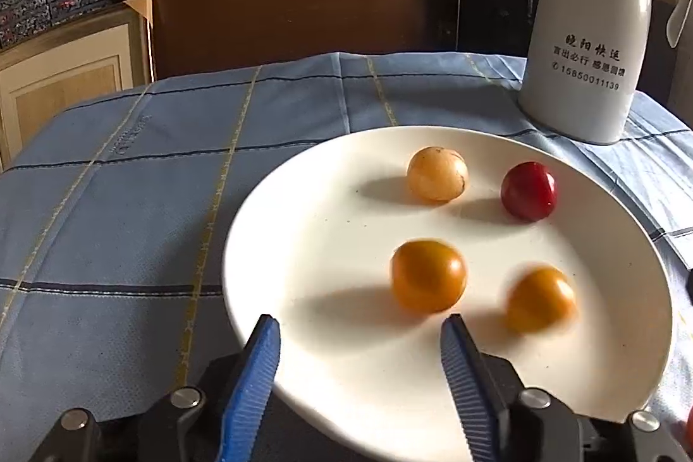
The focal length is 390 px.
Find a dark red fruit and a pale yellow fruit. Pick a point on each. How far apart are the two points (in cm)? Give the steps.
Dark red fruit: pixel (528, 190), depth ≈ 24.1 cm
Pale yellow fruit: pixel (436, 174), depth ≈ 25.5 cm
Difference in the image plane ≈ 6.2 cm
Depth difference = 25.5 − 24.1 = 1.4 cm
Total distance = √(difference in the image plane² + depth difference²) = √(6.2² + 1.4²) = 6.4 cm
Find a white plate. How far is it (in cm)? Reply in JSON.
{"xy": [302, 217], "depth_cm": 24.3}
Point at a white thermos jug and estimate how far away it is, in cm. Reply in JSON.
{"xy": [593, 21], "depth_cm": 29.9}
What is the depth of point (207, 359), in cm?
18.2
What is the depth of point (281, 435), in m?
0.155
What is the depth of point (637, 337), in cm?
16.5
